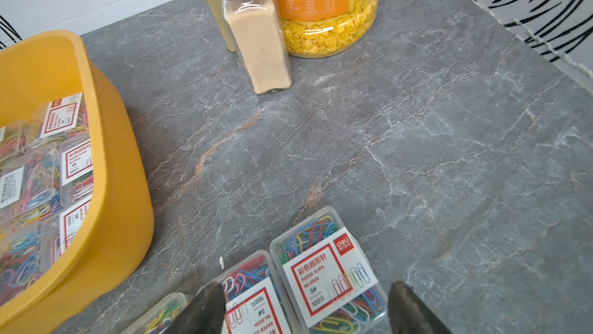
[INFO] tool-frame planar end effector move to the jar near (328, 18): Right: 1.9 centimetres / up: 9.9 centimetres
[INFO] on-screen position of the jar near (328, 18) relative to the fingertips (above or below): Above
